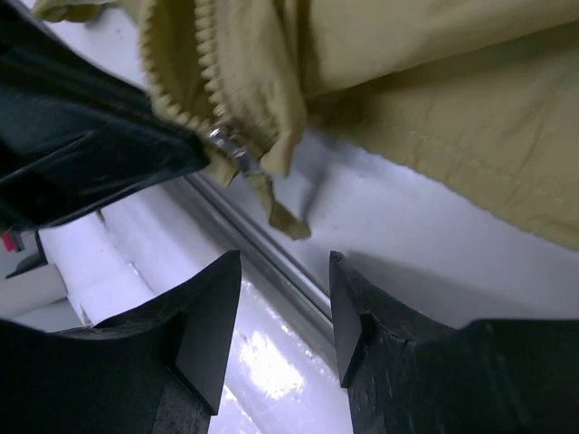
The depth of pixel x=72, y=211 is 138 millimeters.
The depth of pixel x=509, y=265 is 104 millimeters.
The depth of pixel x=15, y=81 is 108 millimeters.
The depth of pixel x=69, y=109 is 110 millimeters.
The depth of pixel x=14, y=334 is 36 millimeters.
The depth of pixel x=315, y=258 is 166 millimeters.
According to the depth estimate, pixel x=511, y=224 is 97 millimeters from the camera.
